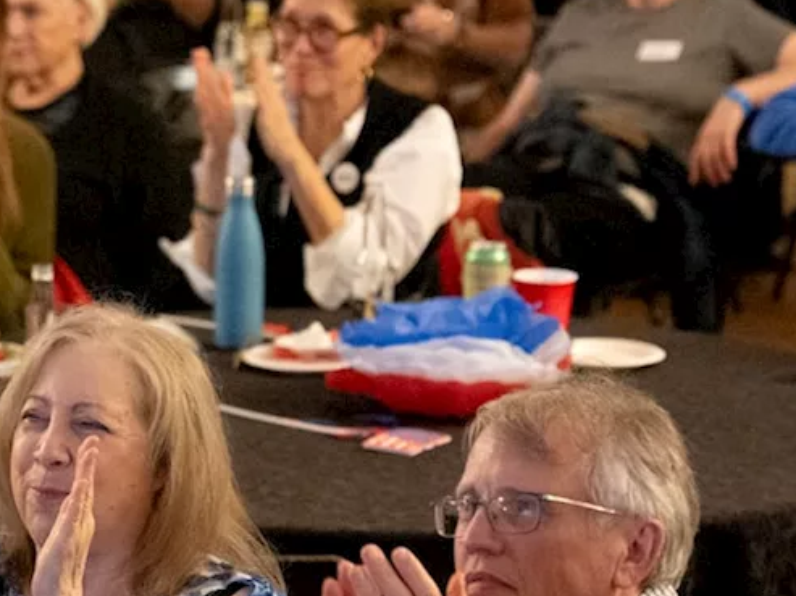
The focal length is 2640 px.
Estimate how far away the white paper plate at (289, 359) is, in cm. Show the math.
Endpoints: (236, 356), (341, 366)
Actual size ≈ 18.4 cm
Apparent size = √((341 − 236)² + (366 − 356)²) = 105 px
Depth = focal length × actual size / apparent size = 2640 × 18.4 / 105 = 462.6 cm
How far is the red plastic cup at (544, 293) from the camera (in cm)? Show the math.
Endpoints: (511, 282), (578, 282)
Actual size ≈ 11.5 cm
Apparent size = 578 − 511 = 67 px
Depth = focal length × actual size / apparent size = 2640 × 11.5 / 67 = 453.1 cm
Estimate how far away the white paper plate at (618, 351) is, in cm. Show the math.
Endpoints: (570, 353), (666, 356)
Actual size ≈ 17.2 cm
Apparent size = √((666 − 570)² + (356 − 353)²) = 96 px
Depth = focal length × actual size / apparent size = 2640 × 17.2 / 96 = 473.0 cm
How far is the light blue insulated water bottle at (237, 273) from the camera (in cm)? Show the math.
Endpoints: (240, 176), (239, 349)
Actual size ≈ 31.0 cm
Apparent size = √((240 − 239)² + (349 − 176)²) = 173 px
Depth = focal length × actual size / apparent size = 2640 × 31.0 / 173 = 473.1 cm
